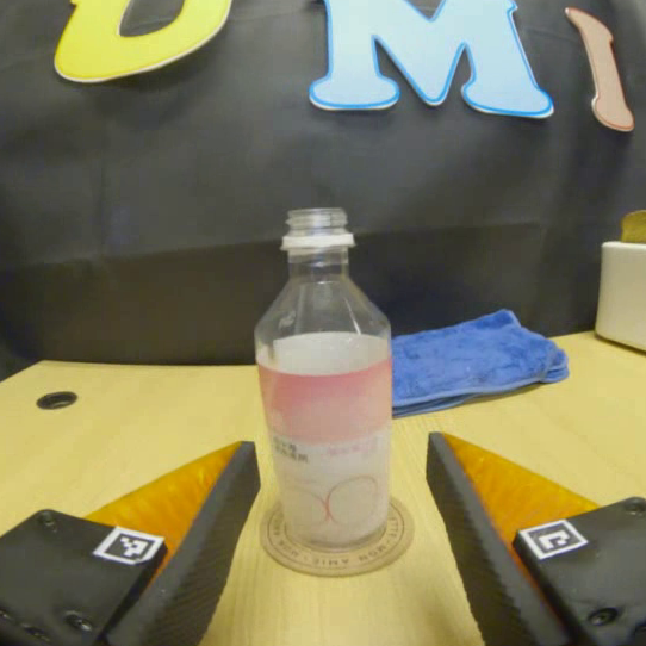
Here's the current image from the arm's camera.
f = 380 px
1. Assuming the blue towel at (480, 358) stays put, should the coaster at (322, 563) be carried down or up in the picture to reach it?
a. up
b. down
a.
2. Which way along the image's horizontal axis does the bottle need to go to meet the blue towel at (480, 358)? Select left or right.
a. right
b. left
a.
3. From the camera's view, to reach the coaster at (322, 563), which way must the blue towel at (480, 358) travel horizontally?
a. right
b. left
b.
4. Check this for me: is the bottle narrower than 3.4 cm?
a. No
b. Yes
a.
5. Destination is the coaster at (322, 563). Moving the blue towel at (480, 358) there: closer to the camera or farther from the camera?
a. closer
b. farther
a.
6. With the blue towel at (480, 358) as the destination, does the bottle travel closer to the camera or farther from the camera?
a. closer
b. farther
b.
